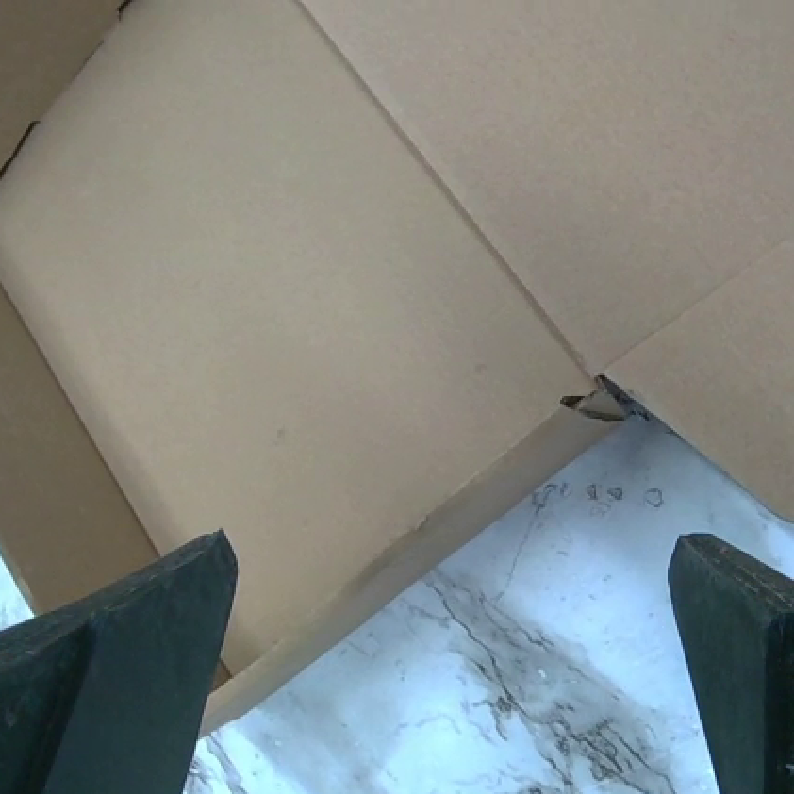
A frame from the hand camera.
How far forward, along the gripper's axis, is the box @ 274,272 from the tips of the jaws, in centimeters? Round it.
15

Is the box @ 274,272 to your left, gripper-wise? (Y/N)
Y.

